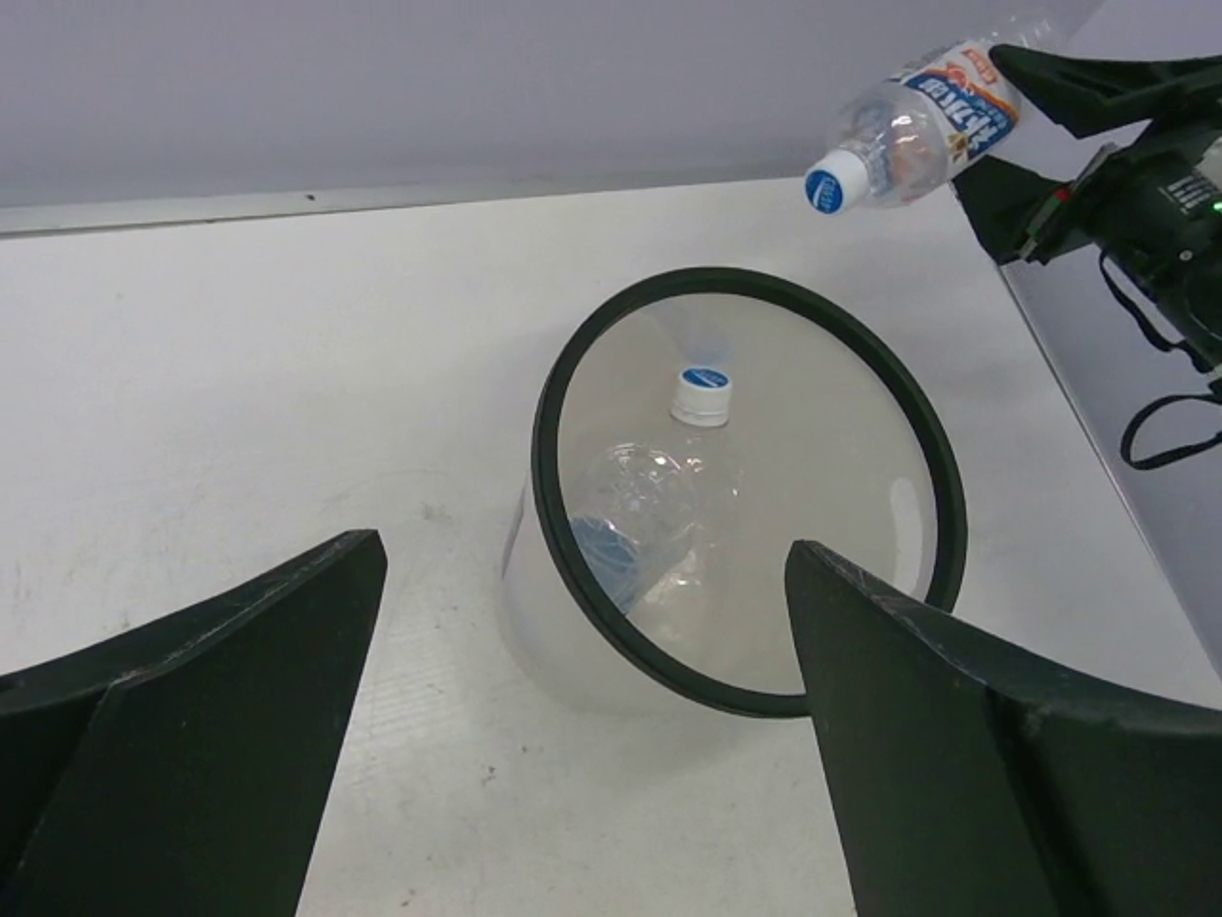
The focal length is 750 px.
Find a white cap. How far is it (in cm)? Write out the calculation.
Location: (701, 392)
Edges: (697, 424), (708, 368)
Apparent span = sqrt((708 - 697)**2 + (424 - 368)**2) = 57 px
Real span ~ 3.0 cm
Distance = focal length * real span / apparent span = 750 * 3.0 / 57 = 39.5 cm
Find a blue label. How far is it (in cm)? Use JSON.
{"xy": [825, 191], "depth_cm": 41.2}
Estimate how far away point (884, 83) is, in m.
0.42
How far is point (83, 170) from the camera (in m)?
0.52
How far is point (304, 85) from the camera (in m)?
0.51
